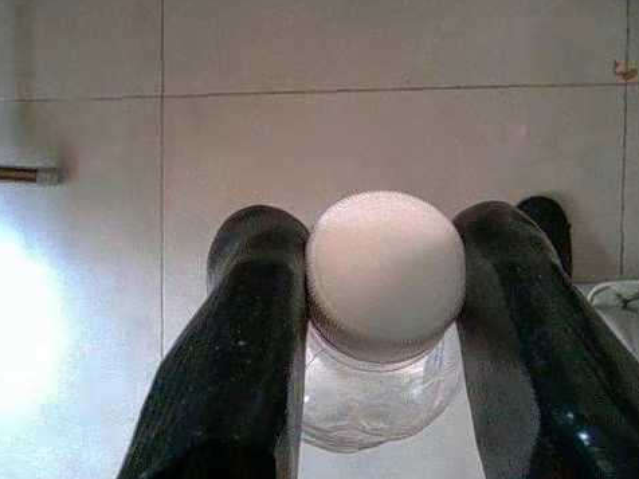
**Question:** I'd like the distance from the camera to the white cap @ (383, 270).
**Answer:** Roughly 0.085 m from the viewpoint.

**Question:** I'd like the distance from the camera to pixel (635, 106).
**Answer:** Roughly 0.574 m from the viewpoint.

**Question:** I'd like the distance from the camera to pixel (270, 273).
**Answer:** Roughly 0.073 m from the viewpoint.

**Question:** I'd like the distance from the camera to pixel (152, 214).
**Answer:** Roughly 0.729 m from the viewpoint.

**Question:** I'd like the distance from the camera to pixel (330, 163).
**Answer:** Roughly 0.661 m from the viewpoint.

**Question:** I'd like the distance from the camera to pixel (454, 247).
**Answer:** Roughly 0.088 m from the viewpoint.

